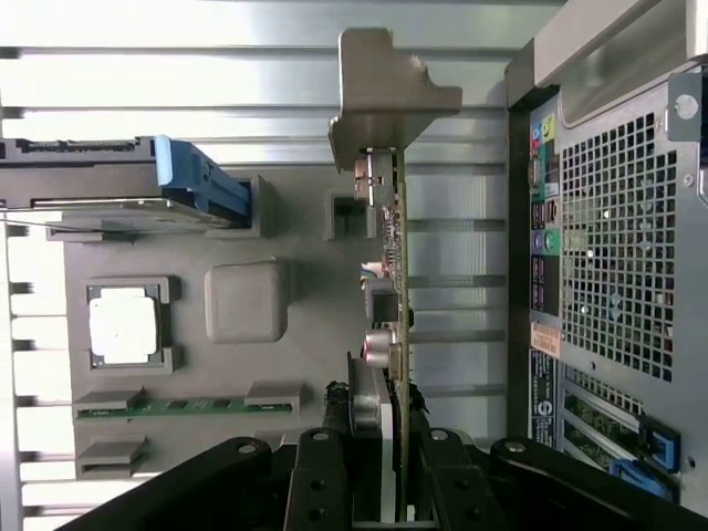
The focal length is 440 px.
[request] Give me the range from the camera to the silver bracket located at column 382, row 95.
[reply] 9.7 centimeters.
[request] Where in the image can you see the hard drive?
[reply] column 121, row 181
